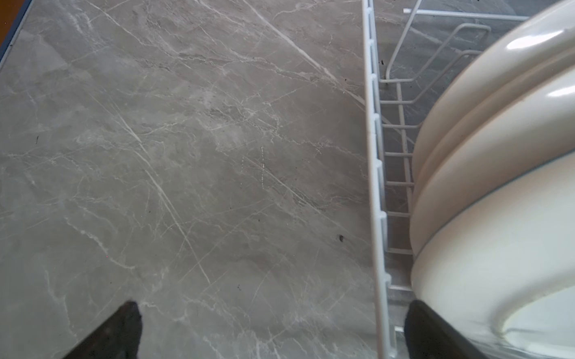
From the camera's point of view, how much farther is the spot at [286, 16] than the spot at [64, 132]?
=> Around 5.8 centimeters.
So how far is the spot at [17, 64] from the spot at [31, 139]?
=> Around 11.1 centimeters.
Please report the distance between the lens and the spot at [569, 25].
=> Around 11.0 centimeters.
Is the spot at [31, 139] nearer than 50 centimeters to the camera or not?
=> Yep.
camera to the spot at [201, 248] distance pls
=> Around 23.3 centimeters.
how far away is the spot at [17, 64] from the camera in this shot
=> Around 30.3 centimeters.
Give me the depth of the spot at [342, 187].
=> Around 25.5 centimeters.
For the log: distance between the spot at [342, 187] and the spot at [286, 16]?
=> Around 21.8 centimeters.
